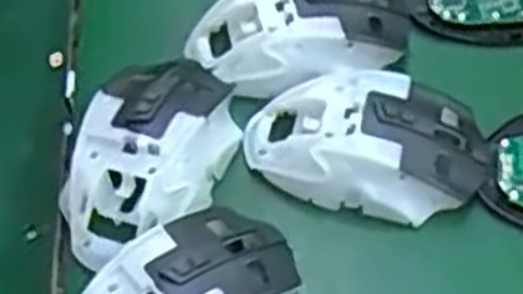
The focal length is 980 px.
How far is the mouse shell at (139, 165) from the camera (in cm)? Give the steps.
Endpoints: (199, 65), (87, 268)
Actual span ≈ 11.0 cm
Span in the image = sqrt((199 - 87)^2 + (268 - 65)^2) = 232 px
Depth = focal length * actual span / span in the image = 980 * 11.0 / 232 = 46.5 cm
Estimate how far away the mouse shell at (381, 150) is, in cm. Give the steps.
Endpoints: (248, 120), (488, 171)
Actual span ≈ 11.8 cm
Span in the image = sqrt((488 - 248)^2 + (171 - 120)^2) = 245 px
Depth = focal length * actual span / span in the image = 980 * 11.8 / 245 = 47.2 cm
